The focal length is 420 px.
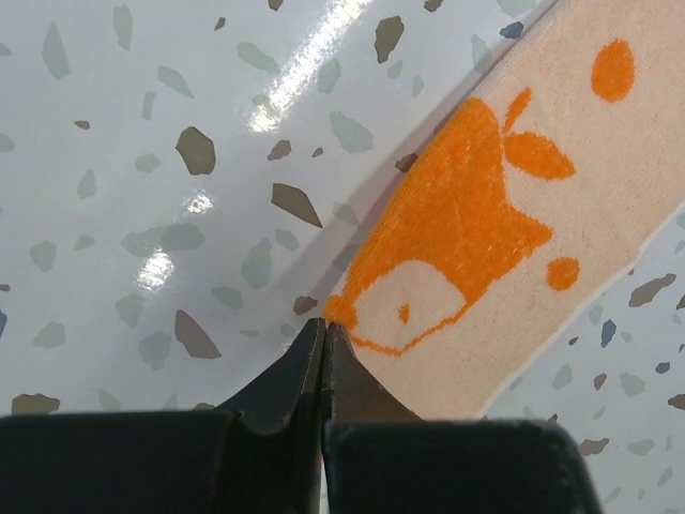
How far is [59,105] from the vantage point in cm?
15.4

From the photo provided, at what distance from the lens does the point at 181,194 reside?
0.17 meters

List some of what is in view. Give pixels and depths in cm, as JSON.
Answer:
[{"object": "towel", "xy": [514, 213], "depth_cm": 19.7}]

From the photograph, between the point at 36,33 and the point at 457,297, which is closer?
the point at 36,33

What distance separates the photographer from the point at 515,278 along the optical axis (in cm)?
20.6

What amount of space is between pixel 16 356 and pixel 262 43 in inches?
6.40

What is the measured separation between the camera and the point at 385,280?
188mm

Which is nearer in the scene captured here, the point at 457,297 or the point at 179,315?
the point at 179,315

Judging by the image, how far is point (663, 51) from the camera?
0.19 m

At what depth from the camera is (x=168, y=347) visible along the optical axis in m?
0.18

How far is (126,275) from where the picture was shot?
0.17 metres

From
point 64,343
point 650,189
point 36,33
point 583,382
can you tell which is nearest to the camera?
point 36,33

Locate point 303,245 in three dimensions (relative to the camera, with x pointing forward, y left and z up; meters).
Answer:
(0.184, 0.020, 0.006)

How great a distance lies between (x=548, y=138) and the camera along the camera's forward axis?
0.19 m

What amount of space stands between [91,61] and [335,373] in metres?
0.15

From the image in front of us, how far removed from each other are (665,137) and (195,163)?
0.22 m

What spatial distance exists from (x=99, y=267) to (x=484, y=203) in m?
0.17

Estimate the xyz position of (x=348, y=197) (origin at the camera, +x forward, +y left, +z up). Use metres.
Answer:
(0.183, 0.000, 0.028)
